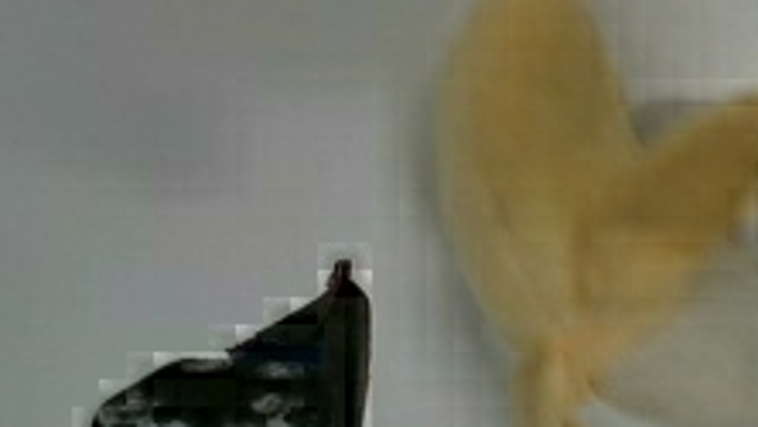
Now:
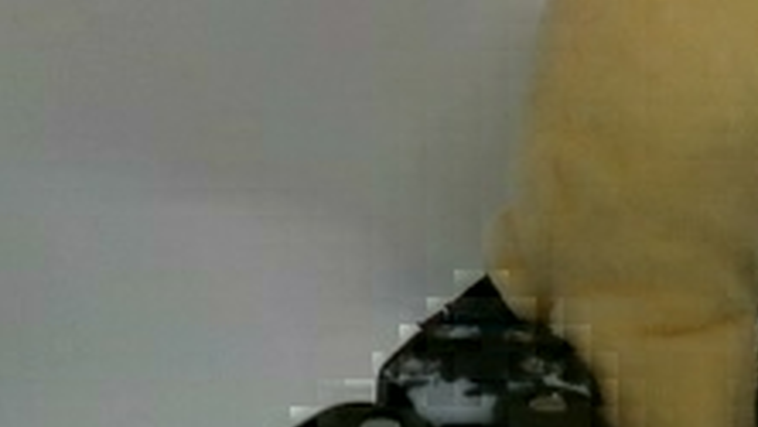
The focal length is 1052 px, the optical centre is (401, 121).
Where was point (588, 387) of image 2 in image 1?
on the gripper
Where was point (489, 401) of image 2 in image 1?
on the gripper
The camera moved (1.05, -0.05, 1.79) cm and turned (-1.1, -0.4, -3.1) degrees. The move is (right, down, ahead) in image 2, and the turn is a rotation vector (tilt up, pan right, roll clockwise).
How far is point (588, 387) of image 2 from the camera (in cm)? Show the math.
In image 1: it moves with the camera, so can't triangulate
Depth ≈ 12.2 cm
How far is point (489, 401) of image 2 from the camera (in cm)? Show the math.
In image 1: it moves with the camera, so can't triangulate
Depth ≈ 11.6 cm
